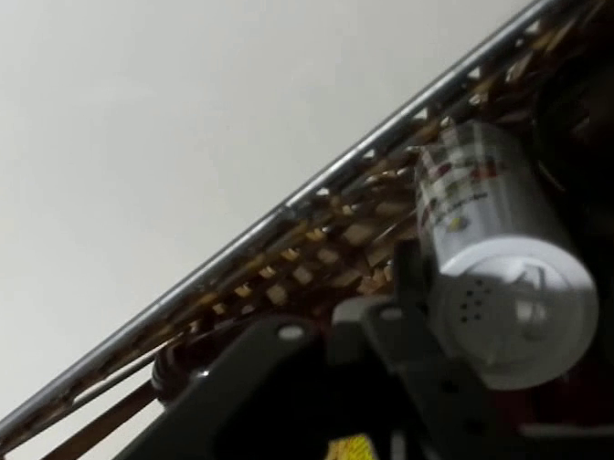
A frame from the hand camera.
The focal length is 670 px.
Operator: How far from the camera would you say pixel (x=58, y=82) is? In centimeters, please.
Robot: 27.5 cm
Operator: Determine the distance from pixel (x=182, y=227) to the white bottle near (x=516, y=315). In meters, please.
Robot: 0.178 m
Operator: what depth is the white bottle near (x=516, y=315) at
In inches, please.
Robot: 6.1 in
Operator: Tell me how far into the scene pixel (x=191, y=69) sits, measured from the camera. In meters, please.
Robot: 0.265 m
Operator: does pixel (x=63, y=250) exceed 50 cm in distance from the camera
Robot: no
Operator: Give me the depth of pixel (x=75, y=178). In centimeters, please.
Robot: 29.4 cm
